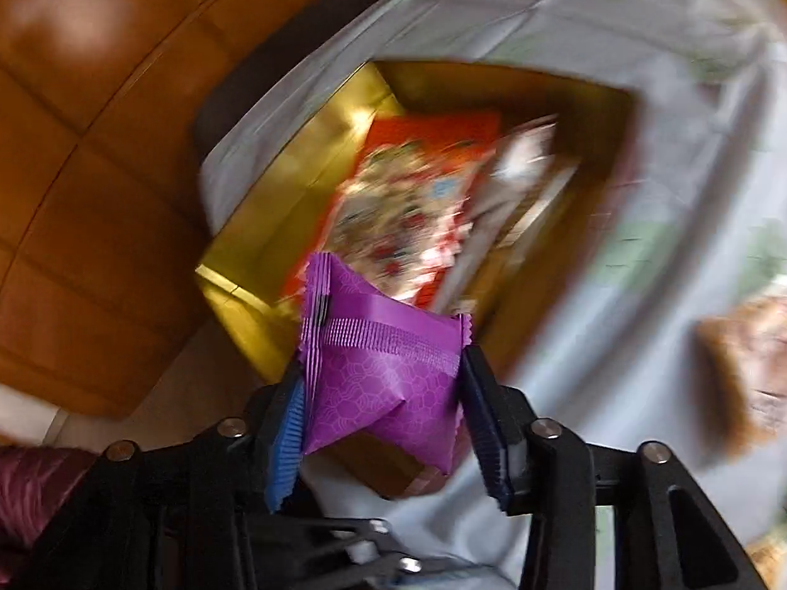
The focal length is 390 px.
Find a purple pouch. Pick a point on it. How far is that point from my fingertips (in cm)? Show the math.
Where the fingertips would meet: pixel (388, 357), depth ≈ 12.9 cm
Purple pouch: pixel (382, 360), depth ≈ 10.0 cm
Ahead = object depth - fingertip depth = 10.0 - 12.9 = -2.9 cm
Right of the fingertips ≈ -0.2 cm
Down from the fingertips ≈ -0.7 cm
Total distance = sqrt(ahead^2 + right^2 + down^2) = sqrt((-2.9)^2 + (-0.2)^2 + (-0.7)^2) = 3.0 cm
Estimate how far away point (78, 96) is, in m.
0.593
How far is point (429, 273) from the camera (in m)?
0.237
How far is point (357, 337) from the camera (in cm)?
10.1
